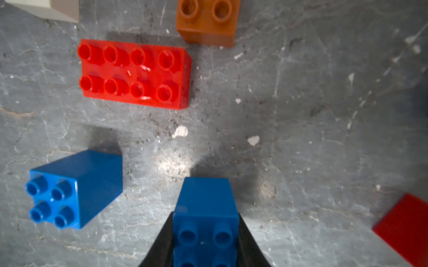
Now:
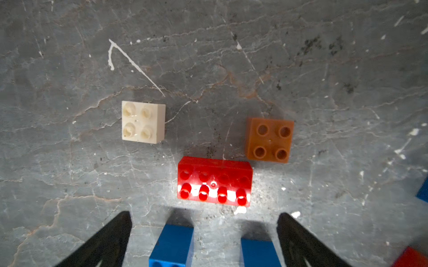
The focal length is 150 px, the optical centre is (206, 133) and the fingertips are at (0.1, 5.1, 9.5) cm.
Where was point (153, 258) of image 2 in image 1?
[39, 170]
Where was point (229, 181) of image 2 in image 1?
[148, 64]
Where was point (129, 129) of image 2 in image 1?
out of view
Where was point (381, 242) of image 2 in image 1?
[368, 185]
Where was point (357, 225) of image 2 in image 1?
[337, 159]
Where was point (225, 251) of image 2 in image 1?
[162, 190]
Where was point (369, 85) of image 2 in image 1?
out of view
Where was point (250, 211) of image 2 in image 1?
[192, 134]
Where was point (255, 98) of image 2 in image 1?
out of view
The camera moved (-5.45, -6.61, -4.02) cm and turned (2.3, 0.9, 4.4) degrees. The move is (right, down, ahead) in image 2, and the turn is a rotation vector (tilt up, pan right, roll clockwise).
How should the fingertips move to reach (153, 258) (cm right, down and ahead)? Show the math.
Match in image 1: (39, 170)
Lens distortion: small
With the camera's turn undone = (39, 170) rotated by (-2.3, -0.9, -4.4) degrees = (35, 190)
Shift in x = 35 - 153 = -118 px
Pixels from centre = 35 - 206 = -171 px
Depth = (focal length × move right - pixels from centre × move ahead) / shift = (150 × (-5.45) - (-171) × (-4.02)) / (-118) = (-817.5 - 687.42) / (-118) = -1504.92 / (-118) = 12.8 cm
Right of the camera ≈ -4.4 cm
Down from the camera ≈ 9.9 cm
Offset = (right, down, depth) - fingertips = (-4.4, 9.9, 12.8) - (0.1, 5.1, 9.5) = (-4.5, 4.8, 3.3) cm
Would the fingertips close on that exact spot? no
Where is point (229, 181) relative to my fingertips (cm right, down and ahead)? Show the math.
Match in image 1: (148, 64)
Lens distortion: small
With the camera's turn undone = (148, 64) rotated by (-2.3, -0.9, -4.4) degrees = (141, 75)
Shift in y = 75 - 181 = -106 px
Pixels from centre = 75 - 133 = -58 px
Depth = (focal length × move down - pixels from centre × move ahead) / shift = (150 × (-6.61) - (-58) × (-4.02)) / (-106) = (-991.5 - 233.16) / (-106) = -1224.66 / (-106) = 11.6 cm
Right of the camera ≈ 1.8 cm
Down from the camera ≈ 3.4 cm
Offset = (right, down, depth) - fingertips = (1.8, 3.4, 11.6) - (0.1, 5.1, 9.5) = (1.7, -1.7, 2.1) cm
Would the fingertips close on that exact spot? no
